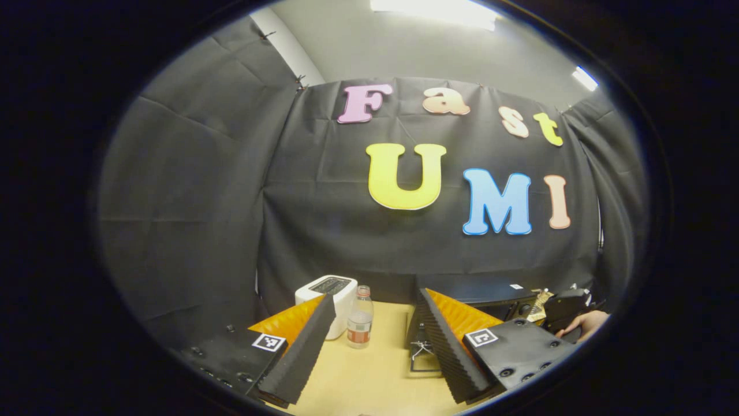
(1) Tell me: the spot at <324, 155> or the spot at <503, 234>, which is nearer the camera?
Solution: The spot at <503, 234>
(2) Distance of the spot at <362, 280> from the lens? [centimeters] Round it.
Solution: About 72 centimetres
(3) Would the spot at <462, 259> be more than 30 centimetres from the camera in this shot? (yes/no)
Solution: Yes
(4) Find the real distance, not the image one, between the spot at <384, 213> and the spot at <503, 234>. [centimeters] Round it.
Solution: About 53 centimetres
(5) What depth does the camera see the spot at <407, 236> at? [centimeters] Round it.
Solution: About 71 centimetres
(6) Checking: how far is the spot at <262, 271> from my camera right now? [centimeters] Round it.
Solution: About 75 centimetres
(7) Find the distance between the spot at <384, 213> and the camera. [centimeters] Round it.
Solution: About 74 centimetres
